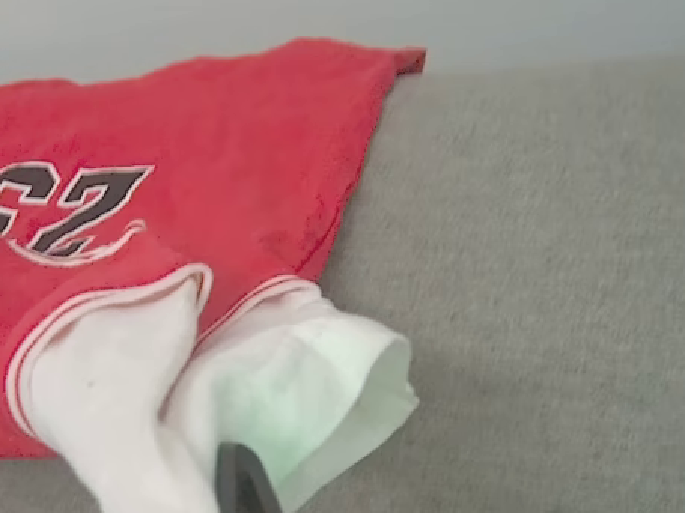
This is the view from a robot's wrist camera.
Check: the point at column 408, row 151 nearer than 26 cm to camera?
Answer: No.
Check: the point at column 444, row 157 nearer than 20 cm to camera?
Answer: No.
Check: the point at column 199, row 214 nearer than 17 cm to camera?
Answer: No.
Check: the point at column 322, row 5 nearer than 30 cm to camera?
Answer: No.
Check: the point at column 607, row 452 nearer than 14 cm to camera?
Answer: No.
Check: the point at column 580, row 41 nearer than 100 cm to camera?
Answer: Yes.
